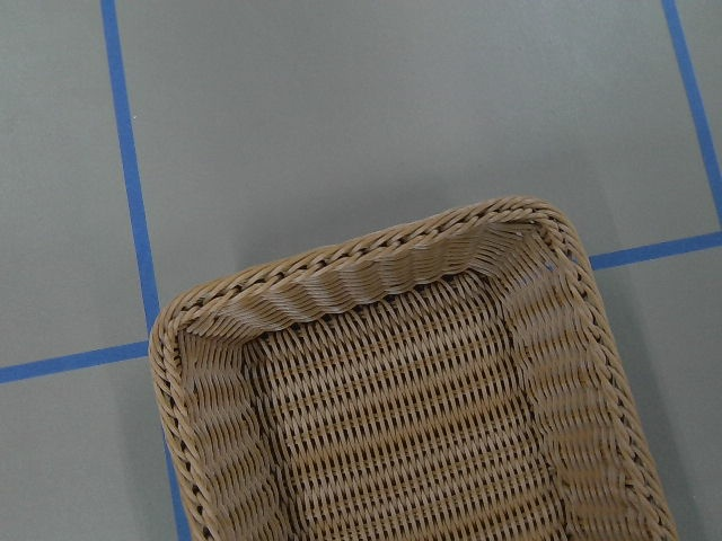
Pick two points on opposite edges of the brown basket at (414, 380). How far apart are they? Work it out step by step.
Physical size ≈ 24.7 cm
Edges: (179, 484), (618, 358)
Size in the image = √((618 - 179)² + (484 - 358)²) = 457 px
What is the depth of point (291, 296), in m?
0.312
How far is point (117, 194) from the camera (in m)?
0.363
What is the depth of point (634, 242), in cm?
36.5
